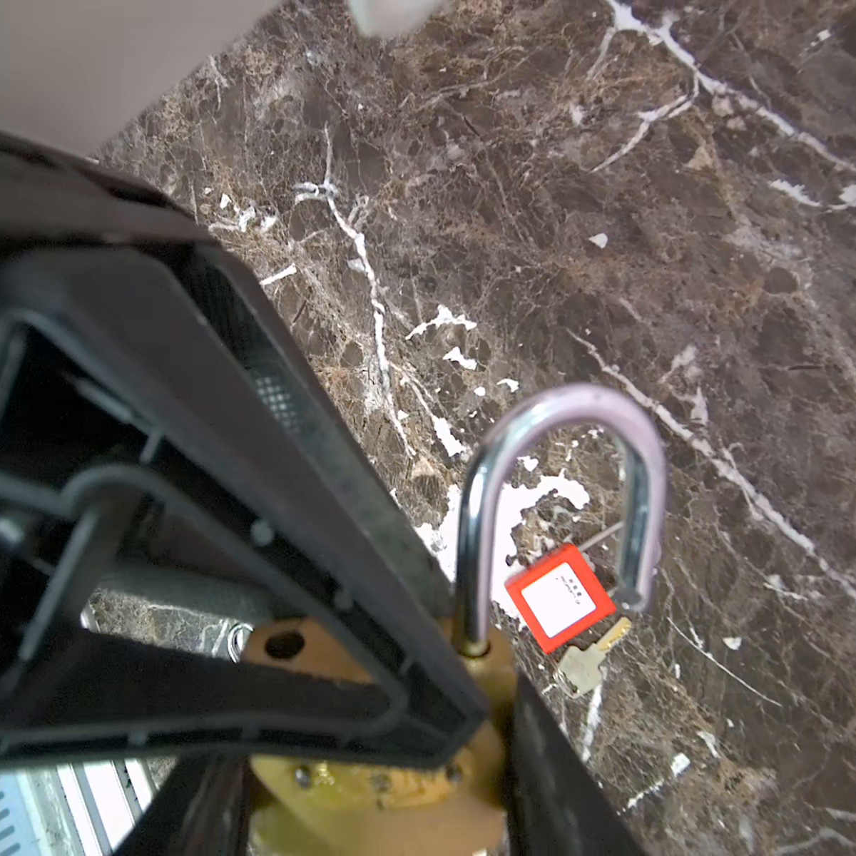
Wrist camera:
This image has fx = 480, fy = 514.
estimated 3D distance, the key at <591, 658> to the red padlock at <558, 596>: 0.04 metres
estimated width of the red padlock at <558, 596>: 0.05 metres
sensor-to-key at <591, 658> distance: 0.27 metres
